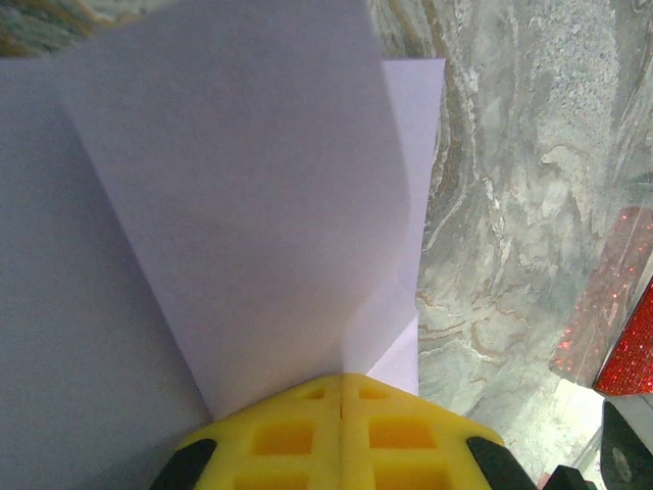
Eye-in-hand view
distance camera to the spot at pixel <259, 380> (mm): 77
sensor-to-spot at pixel <223, 382> distance (mm): 71
distance the spot at pixel <148, 92> to the spot at pixel <137, 203> (mm): 14
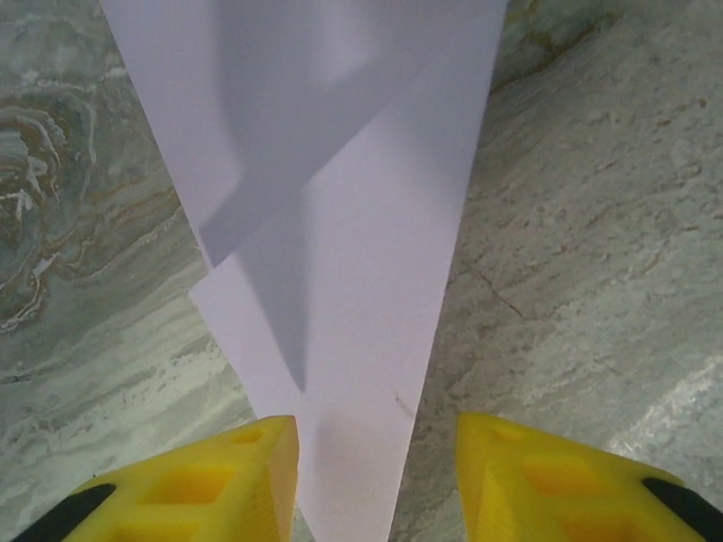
distance camera to the spot at pixel <376, 399> (mm): 116
sensor-to-spot at pixel <446, 506> distance (mm): 112
distance the spot at pixel <562, 402> to the spot at pixel <376, 399> (mm): 46
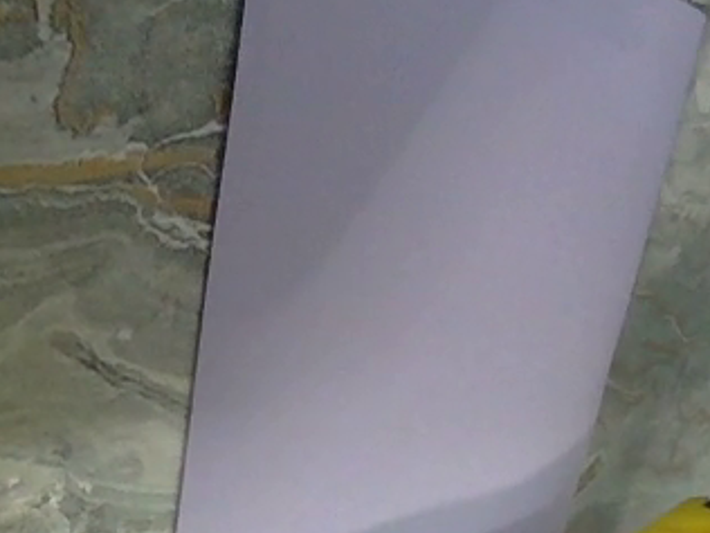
distance camera to the spot at pixel <625, 356> (mm): 200
sensor-to-spot at pixel <679, 167> distance (mm): 195
distance the spot at pixel <679, 167> to the spot at pixel <526, 185> (mm): 57
